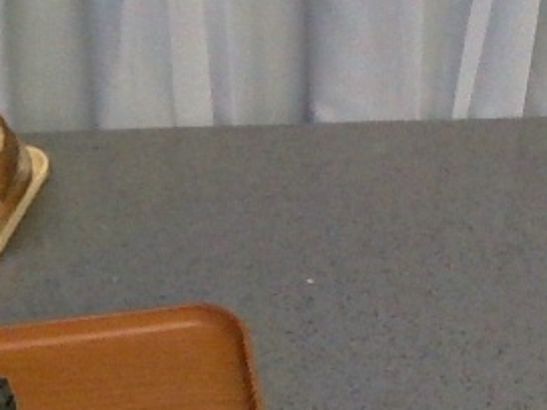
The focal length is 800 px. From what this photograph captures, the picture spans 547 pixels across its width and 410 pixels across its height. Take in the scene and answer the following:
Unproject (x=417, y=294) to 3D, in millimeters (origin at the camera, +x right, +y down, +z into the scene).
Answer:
(89, 56, 497)

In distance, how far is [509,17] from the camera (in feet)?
2.067

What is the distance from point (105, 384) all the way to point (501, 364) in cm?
21.9

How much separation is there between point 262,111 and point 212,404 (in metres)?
0.339

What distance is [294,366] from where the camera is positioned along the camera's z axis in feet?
1.459

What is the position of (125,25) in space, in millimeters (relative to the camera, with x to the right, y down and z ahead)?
(-116, -141, 635)

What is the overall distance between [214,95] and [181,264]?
0.686 feet

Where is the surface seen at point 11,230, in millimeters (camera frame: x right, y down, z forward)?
(-184, 18, 563)

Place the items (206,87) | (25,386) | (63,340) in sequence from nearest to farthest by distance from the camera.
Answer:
(25,386) < (63,340) < (206,87)

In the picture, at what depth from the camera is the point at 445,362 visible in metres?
0.446

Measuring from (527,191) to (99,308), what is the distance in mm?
324

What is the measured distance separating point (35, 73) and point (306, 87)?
0.231 metres

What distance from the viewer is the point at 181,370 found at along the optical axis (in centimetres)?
44.2

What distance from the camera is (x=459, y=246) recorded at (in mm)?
541

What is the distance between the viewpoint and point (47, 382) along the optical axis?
0.437m

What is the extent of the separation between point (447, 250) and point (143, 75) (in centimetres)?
29.2

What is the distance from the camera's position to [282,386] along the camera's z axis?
43.1cm

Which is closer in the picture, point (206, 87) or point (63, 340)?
point (63, 340)

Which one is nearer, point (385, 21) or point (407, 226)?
point (407, 226)

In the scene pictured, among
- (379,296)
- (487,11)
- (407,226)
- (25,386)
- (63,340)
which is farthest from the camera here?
(487,11)

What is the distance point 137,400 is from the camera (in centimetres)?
42.3

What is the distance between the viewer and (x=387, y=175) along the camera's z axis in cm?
62.3

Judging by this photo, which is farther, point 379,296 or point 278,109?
point 278,109
